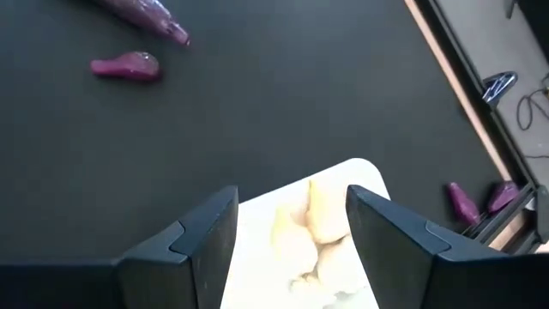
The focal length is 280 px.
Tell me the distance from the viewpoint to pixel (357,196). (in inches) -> around 4.0 inches
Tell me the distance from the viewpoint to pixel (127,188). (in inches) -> around 9.9 inches
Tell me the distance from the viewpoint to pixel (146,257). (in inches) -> around 2.2 inches
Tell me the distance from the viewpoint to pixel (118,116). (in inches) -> around 10.2 inches
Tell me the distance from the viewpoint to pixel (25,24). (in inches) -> around 9.7 inches
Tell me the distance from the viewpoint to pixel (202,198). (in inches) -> around 10.6 inches
